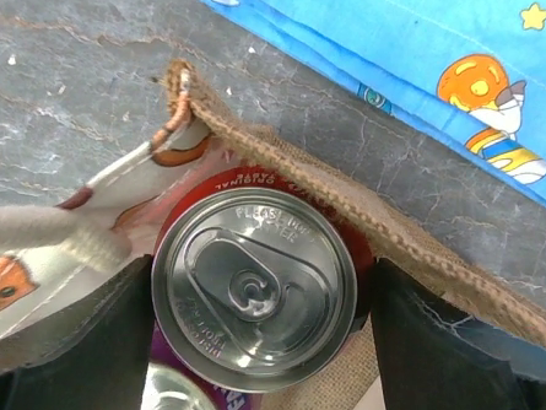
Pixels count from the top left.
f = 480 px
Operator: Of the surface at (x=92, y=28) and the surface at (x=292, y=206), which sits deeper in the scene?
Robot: The surface at (x=92, y=28).
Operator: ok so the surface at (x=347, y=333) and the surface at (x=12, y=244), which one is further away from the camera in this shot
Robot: The surface at (x=347, y=333).
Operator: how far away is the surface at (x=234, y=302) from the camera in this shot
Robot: Around 12.3 centimetres.
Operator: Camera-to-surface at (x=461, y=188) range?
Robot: Around 24.6 centimetres.
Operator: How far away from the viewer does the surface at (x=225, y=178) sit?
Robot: Around 12.5 centimetres.
